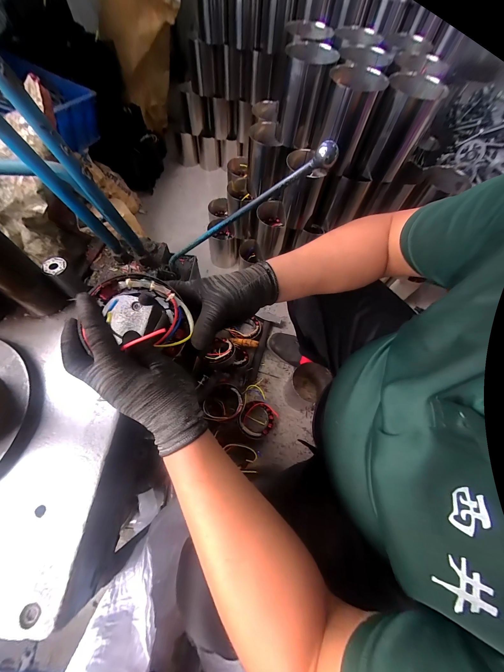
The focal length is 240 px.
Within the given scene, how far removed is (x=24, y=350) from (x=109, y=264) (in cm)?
27.8

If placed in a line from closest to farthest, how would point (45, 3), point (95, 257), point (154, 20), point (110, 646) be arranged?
point (110, 646), point (95, 257), point (45, 3), point (154, 20)

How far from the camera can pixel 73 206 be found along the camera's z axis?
45.6 cm

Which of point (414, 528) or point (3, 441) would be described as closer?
point (414, 528)

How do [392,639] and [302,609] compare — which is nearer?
[392,639]

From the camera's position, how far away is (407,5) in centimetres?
79.8

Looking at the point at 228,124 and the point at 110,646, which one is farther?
the point at 228,124

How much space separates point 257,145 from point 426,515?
0.821m

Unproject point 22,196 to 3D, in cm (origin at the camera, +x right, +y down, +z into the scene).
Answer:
(-47.6, -29.0, 50.4)

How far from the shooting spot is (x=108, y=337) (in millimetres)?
244

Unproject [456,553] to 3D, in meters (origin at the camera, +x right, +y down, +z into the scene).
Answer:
(0.147, 0.157, 0.175)

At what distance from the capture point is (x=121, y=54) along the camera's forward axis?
1249 millimetres

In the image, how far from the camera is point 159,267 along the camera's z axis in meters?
0.614

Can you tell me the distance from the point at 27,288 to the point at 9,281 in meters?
0.026

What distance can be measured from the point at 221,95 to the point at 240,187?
0.582 metres

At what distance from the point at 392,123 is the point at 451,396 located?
610 millimetres

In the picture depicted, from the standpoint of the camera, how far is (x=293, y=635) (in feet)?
0.666

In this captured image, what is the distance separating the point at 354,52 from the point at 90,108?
36.08 inches

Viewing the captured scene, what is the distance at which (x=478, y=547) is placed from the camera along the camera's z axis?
0.166m

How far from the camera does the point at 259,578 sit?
0.728 feet

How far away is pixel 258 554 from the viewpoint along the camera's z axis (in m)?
0.230

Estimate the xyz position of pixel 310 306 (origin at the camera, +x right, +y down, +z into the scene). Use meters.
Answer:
(0.123, -0.062, 0.512)

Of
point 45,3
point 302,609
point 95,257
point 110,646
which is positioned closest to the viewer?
point 302,609
